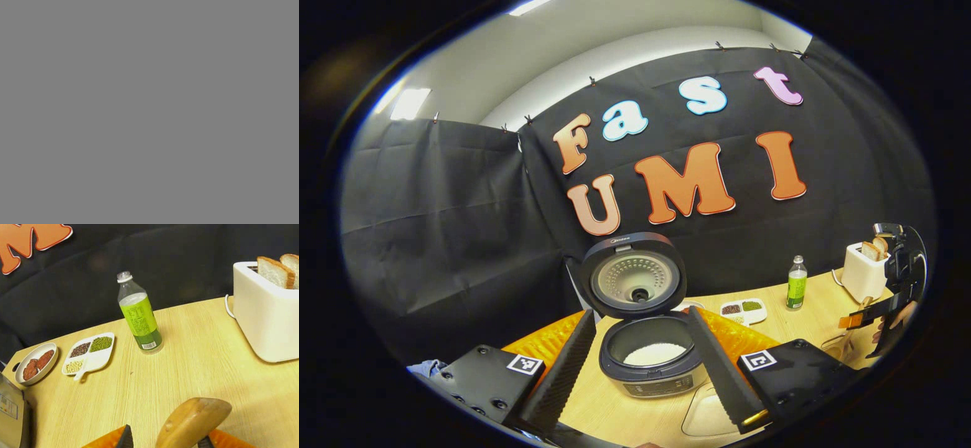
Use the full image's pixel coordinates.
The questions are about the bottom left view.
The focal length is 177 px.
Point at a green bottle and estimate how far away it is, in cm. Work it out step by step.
Location: (139, 314)
Edges: (123, 315), (151, 306)
Span in pixels = sqrt((151 - 123)**2 + (315 - 306)**2) = 29 px
Real span ~ 5.6 cm
Depth = focal length * real span / span in pixels = 177 * 5.6 / 29 = 34.2 cm
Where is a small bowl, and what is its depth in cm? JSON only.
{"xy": [35, 363], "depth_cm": 48.2}
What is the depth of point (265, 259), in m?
0.227
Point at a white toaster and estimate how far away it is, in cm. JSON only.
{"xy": [276, 314], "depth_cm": 21.2}
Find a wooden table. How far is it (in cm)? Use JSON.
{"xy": [249, 402], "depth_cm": 24.5}
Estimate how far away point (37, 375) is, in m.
0.414
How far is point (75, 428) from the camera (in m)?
0.282
